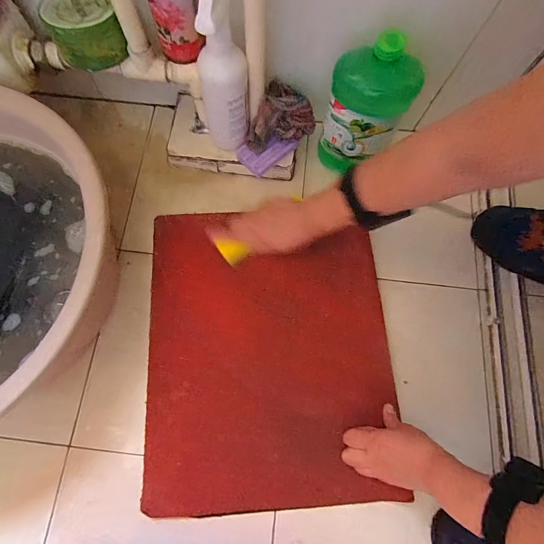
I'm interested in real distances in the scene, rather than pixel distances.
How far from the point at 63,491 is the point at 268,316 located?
0.380 metres

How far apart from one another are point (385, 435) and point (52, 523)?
453mm

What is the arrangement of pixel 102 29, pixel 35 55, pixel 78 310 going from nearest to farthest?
1. pixel 78 310
2. pixel 102 29
3. pixel 35 55

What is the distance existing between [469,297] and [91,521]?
2.131 feet

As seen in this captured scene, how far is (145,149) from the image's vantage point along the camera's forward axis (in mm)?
579

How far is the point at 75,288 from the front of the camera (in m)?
0.364

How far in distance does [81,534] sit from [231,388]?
10.49 inches

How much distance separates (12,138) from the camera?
0.449 meters

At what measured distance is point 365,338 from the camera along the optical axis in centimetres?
51.4

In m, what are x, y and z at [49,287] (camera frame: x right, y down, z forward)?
(-0.295, 0.021, 0.402)

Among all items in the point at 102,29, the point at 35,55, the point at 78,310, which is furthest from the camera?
the point at 35,55

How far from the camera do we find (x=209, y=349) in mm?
489

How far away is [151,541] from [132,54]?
2.172ft

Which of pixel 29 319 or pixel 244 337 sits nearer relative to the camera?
pixel 29 319

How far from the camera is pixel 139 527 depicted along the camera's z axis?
0.414 metres

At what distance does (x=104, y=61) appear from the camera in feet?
1.400

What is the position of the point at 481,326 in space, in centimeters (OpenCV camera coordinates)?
(33.1, 8.7, 50.6)

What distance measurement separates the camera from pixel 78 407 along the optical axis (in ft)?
1.473

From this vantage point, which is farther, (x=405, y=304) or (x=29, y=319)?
(x=405, y=304)

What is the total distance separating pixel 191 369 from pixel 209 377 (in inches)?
1.20

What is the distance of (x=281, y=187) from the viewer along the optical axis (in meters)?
0.572

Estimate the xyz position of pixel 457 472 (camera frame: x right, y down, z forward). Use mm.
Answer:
(194, 210, 331)

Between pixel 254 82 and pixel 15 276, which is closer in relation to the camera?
pixel 15 276
